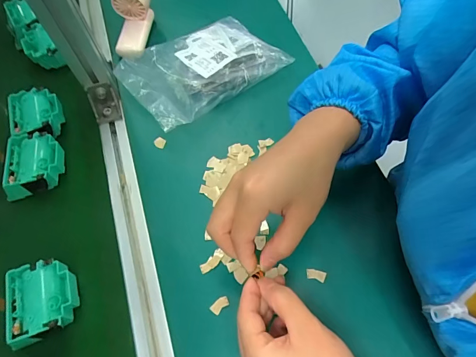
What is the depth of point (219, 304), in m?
0.368
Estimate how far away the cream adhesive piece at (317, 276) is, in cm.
38.0
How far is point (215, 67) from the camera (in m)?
0.475
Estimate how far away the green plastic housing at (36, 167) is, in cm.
44.9
